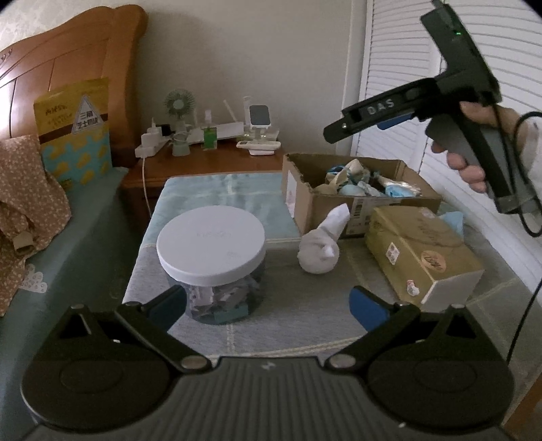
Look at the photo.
i need the depth for the surface at (420, 264)
Round it.
Answer:
The photo places the surface at (420, 264) at a depth of 8 in.
what depth is the surface at (449, 234) at
Round it.
Answer:
The surface at (449, 234) is at a depth of 10 in.
I'm trying to figure out how much farther back the surface at (276, 71) is than the surface at (232, 193). Any idea? Round it.
Answer:
The range offset of the surface at (276, 71) beyond the surface at (232, 193) is 16 in.
From where this photo was taken, how far away is the surface at (286, 174)? Round it.
Answer:
The camera sees the surface at (286, 174) at a depth of 15 in.
